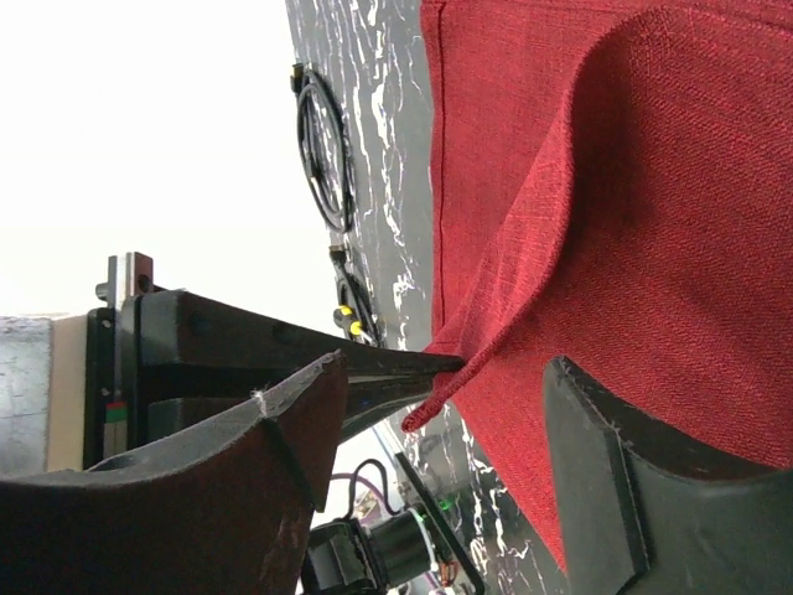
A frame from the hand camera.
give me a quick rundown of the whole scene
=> A red cloth is spread over a dark marble-patterned surface, with a raised fold running to a black gripper coming in from the left. Two dark fingers from the camera's own gripper show at the bottom edge. Coiled black cables sit near the far edge of the surface, and the background beyond is mostly blown-out white.
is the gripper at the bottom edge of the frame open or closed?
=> It's open, with a wide gap between its two fingers.
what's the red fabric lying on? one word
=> Table
From the wrist camera view, how far is the lifted napkin at pixel column 749, row 248 from the fingertips (m)? Round it.
=> 0.09 m
